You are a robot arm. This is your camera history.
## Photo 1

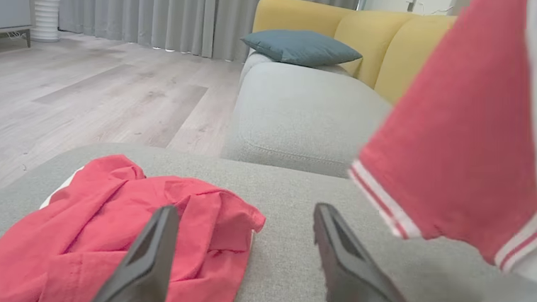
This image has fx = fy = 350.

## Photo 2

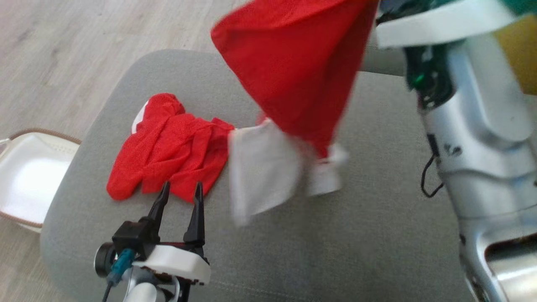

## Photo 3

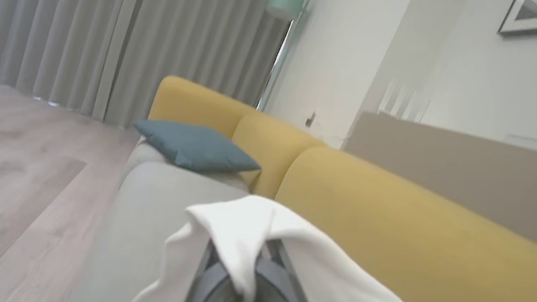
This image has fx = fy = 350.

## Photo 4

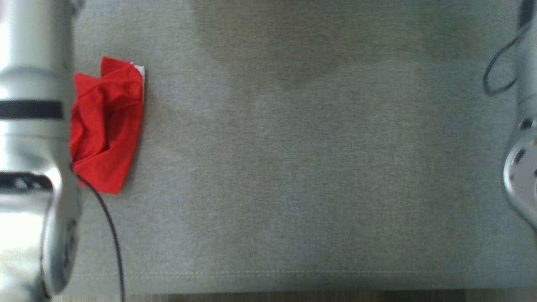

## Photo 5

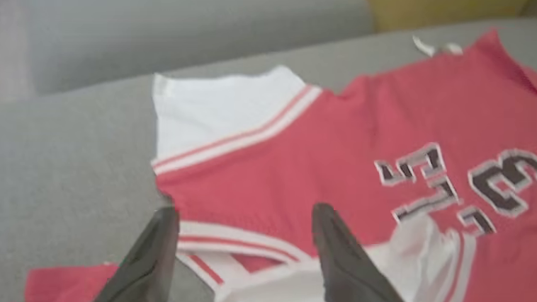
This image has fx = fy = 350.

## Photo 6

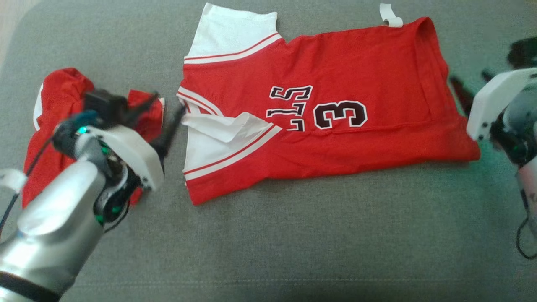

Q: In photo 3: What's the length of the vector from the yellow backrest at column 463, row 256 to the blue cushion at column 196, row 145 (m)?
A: 1.13 metres.
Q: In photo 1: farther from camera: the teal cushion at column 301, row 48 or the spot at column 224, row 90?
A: The spot at column 224, row 90.
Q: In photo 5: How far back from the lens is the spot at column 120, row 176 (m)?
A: 0.23 metres.
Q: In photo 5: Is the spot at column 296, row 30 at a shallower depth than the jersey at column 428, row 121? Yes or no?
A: No.
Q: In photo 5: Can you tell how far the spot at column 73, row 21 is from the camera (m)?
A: 0.46 metres.
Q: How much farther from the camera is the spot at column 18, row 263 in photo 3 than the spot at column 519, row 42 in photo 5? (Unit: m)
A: 0.49 metres.
